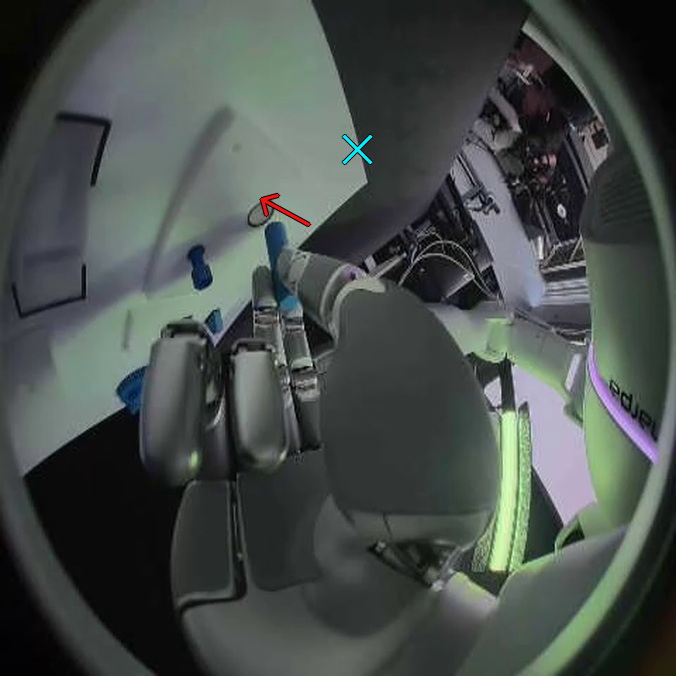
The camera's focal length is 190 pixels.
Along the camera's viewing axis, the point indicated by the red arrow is 11 cm out.
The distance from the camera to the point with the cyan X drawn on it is 13 cm.
